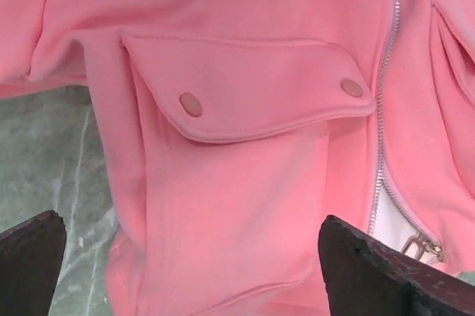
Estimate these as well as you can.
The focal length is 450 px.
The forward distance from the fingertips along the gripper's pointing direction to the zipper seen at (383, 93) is 16 centimeters.
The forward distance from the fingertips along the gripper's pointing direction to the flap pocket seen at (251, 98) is 13 centimeters.
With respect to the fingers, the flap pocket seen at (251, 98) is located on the right.
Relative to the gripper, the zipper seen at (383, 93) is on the right.
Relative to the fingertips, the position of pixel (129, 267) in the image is lower.
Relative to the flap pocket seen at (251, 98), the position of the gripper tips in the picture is lower.
